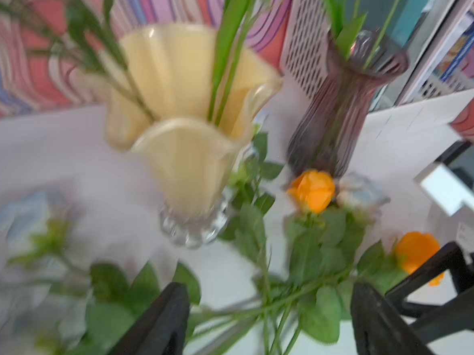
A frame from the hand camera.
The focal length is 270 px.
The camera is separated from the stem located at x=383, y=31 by 32.6 cm.
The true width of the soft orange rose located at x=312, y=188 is 5.5 cm.
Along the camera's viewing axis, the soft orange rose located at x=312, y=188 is 38.0 cm out.
